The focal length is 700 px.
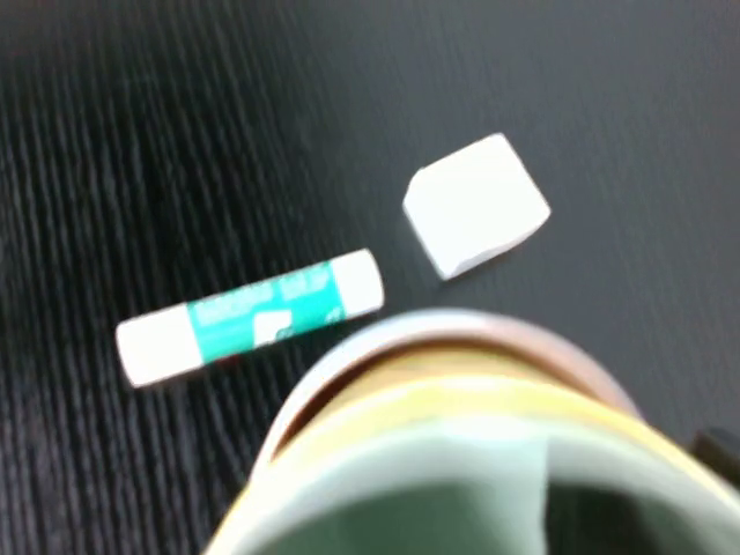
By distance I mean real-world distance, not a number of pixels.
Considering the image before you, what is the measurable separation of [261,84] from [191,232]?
0.221 ft

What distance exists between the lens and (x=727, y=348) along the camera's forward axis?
27.4 centimetres

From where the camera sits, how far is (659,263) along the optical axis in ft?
0.916

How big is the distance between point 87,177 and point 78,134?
18 millimetres

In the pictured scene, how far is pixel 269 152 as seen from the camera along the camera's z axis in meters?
0.272

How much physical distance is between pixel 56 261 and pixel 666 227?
0.235m

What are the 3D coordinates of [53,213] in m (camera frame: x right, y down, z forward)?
(-0.111, -0.026, 0.256)

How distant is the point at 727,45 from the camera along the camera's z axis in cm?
31.0

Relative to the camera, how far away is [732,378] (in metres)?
0.271

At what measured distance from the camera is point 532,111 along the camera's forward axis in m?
0.290

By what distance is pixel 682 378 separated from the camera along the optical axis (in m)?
0.268

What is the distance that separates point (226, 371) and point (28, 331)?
69 millimetres

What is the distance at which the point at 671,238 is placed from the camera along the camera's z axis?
28.3 centimetres

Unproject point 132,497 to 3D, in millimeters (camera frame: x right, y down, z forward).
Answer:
(-76, 71, 235)

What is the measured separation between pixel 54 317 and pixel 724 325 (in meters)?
0.251

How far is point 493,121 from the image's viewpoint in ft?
0.939

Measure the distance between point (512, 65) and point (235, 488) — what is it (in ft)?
0.660

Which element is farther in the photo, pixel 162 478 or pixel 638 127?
pixel 638 127

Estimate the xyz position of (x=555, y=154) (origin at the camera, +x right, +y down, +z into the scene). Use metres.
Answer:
(0.079, -0.054, 0.286)
